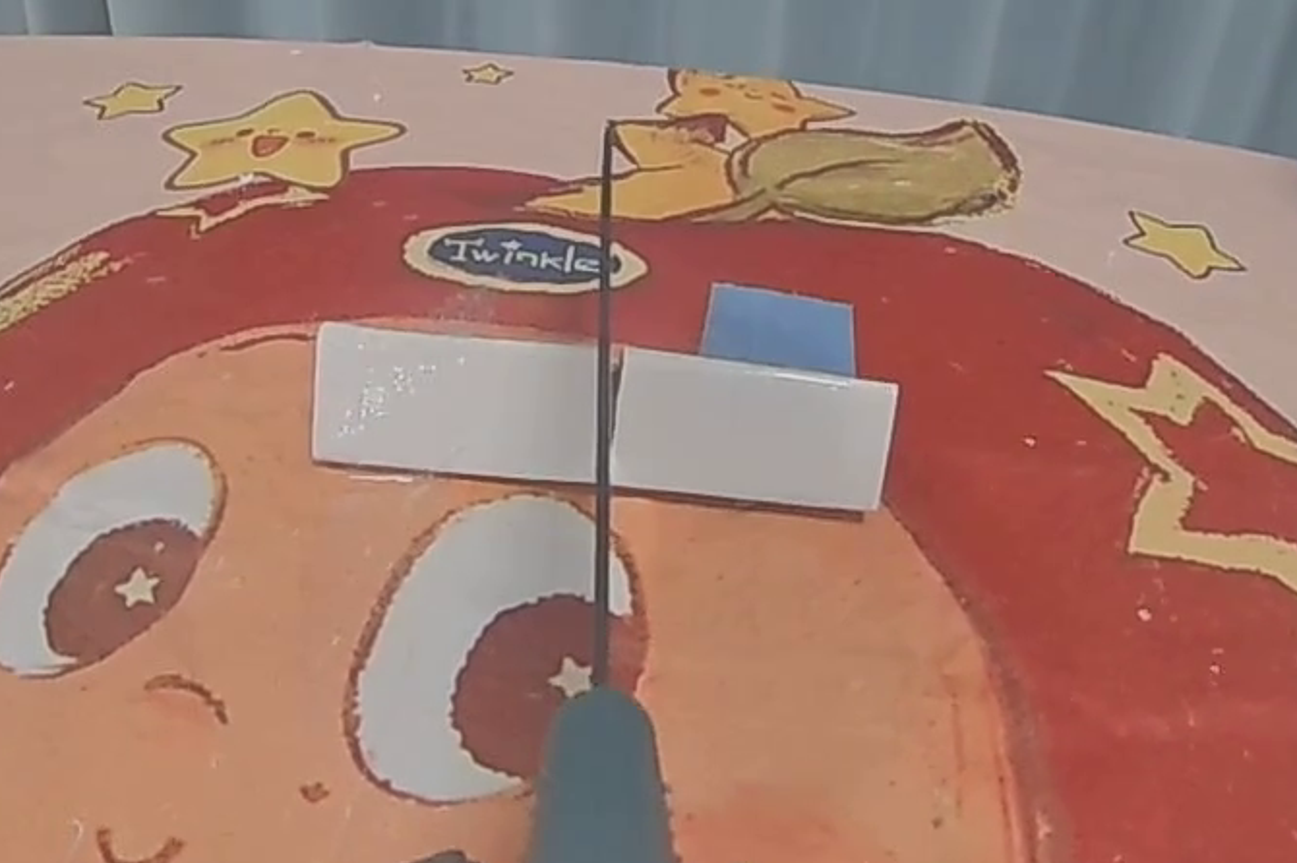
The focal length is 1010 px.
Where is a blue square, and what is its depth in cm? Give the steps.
Pixel: (767, 329)
Edge pixels: (706, 317), (853, 341)
Apparent size = √((853 − 706)² + (341 − 317)²) = 149 px
True size ≈ 3.8 cm
Distance = focal length × true size ÷ apparent size = 1010 × 3.8 ÷ 149 = 25.8 cm
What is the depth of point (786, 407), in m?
0.19
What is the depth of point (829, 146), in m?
0.35
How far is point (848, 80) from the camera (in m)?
0.88
